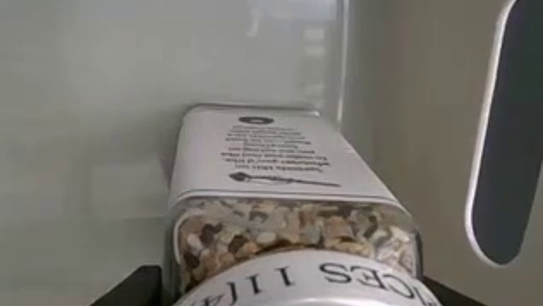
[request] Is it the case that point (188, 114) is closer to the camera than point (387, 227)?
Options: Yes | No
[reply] No
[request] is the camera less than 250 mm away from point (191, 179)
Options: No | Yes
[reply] Yes
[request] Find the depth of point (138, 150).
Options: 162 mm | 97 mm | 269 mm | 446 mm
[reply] 162 mm
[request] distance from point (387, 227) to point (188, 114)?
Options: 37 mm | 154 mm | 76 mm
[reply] 76 mm
